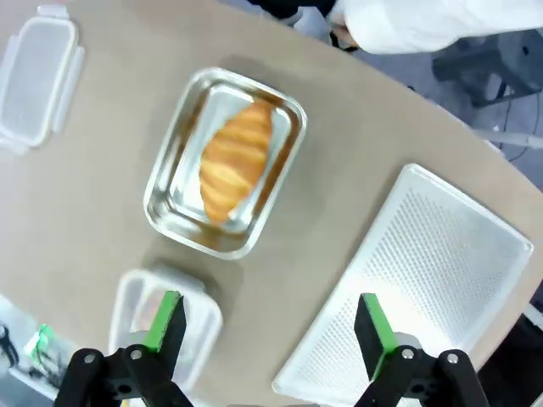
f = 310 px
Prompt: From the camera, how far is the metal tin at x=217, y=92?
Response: 33.1 cm

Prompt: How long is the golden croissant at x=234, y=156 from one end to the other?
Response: 13.4 cm

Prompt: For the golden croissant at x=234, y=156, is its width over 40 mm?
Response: yep

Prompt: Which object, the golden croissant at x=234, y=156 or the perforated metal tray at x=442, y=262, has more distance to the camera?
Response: the perforated metal tray

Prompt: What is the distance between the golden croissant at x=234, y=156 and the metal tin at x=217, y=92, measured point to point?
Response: 8.6 cm

